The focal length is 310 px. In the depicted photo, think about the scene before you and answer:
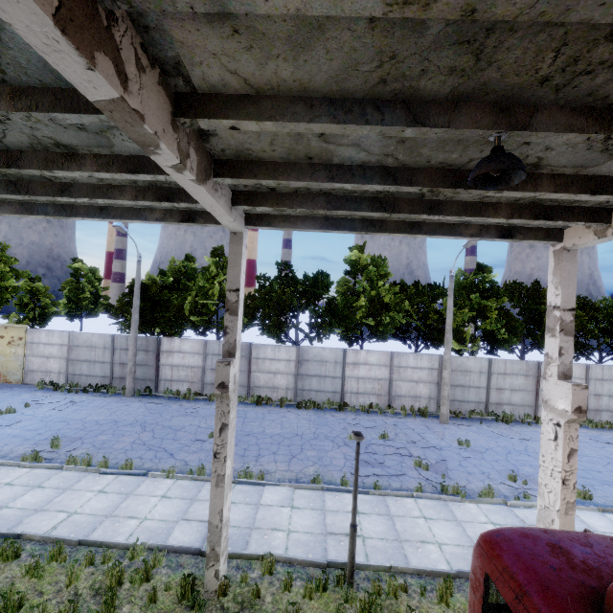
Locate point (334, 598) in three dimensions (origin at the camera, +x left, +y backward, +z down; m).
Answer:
(-0.59, -6.44, 6.13)

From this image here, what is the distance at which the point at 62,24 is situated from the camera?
189 cm

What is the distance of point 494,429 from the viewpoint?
17172 millimetres

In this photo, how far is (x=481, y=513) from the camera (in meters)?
9.56

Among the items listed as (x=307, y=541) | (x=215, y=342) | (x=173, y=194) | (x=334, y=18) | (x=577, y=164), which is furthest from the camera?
(x=215, y=342)

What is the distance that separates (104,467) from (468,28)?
46.5 feet

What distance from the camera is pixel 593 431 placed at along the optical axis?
1784cm

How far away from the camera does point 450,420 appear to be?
18203 millimetres

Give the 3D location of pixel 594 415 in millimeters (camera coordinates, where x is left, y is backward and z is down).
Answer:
(-17960, -19125, 6783)

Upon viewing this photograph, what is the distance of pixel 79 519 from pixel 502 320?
25.6 m

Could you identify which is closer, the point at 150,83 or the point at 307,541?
the point at 150,83

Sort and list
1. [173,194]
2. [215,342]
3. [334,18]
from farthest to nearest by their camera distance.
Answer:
[215,342] → [173,194] → [334,18]

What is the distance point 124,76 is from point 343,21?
1.82 meters

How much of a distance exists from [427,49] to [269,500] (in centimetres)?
1101

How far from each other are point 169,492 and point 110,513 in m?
1.59

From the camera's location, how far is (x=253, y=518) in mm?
8727

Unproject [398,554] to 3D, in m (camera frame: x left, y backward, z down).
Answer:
(-2.34, -7.75, 6.26)

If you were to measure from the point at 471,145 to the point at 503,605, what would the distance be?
18.0 ft

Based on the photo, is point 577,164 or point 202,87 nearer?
point 202,87

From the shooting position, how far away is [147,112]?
2.84 m

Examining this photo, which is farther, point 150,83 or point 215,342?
point 215,342

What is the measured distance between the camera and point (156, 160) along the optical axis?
11.5 ft

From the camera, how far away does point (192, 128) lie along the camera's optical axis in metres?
3.79
